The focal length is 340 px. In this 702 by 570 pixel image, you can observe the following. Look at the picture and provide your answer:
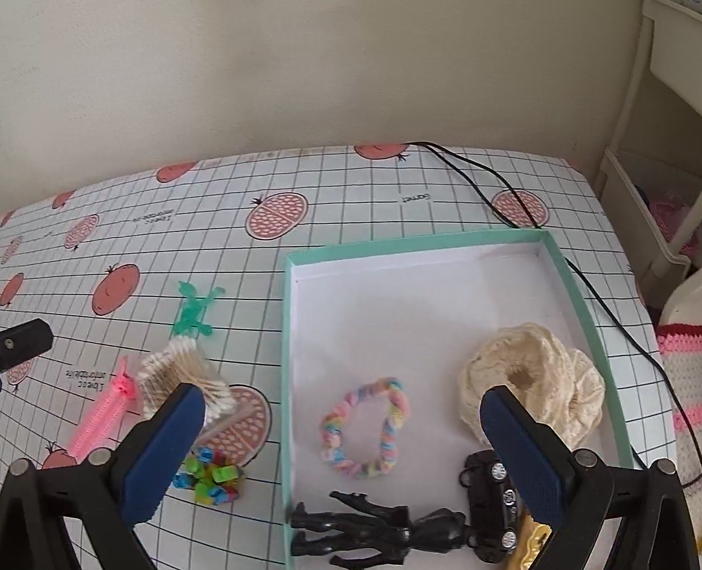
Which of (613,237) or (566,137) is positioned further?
(566,137)

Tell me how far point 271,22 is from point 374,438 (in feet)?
1.48

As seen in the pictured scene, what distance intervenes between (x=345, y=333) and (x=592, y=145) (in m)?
0.47

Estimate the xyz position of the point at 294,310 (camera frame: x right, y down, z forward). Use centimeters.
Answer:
(-4.5, 2.0, 26.4)

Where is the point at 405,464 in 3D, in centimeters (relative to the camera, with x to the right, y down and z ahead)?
(3.6, 11.6, 19.3)

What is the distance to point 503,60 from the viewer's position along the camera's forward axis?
323 millimetres

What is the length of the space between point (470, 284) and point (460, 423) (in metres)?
0.12

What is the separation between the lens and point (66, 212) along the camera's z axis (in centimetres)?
41.4

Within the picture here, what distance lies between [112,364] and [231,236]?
179 millimetres

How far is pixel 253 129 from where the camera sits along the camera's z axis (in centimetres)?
44.5

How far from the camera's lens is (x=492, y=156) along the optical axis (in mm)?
366

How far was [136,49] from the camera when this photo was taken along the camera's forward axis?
12.38 inches

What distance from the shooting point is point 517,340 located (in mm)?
204

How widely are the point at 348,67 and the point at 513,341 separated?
370mm

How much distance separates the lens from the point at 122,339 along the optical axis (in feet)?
0.87

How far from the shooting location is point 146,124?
0.42m

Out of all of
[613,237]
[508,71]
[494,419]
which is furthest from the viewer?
[508,71]

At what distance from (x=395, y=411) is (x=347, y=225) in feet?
0.64

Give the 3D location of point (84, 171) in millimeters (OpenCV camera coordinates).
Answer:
(-538, -233, 488)

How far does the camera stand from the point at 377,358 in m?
0.24

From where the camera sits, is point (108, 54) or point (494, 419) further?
point (108, 54)

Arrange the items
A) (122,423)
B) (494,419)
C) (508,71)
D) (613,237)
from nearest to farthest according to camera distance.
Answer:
(494,419) < (122,423) < (613,237) < (508,71)

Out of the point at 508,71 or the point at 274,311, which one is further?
the point at 508,71
